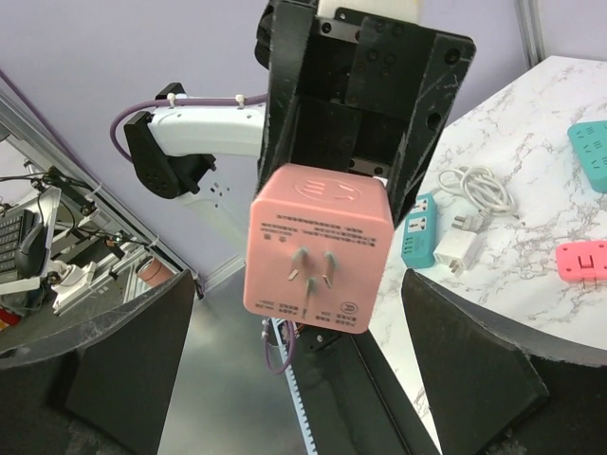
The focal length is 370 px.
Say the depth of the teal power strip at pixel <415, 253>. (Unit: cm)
63.4
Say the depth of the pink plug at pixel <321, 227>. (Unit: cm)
15.2
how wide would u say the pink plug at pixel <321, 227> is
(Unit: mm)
58
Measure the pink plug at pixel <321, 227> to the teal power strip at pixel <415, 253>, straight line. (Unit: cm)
51.9
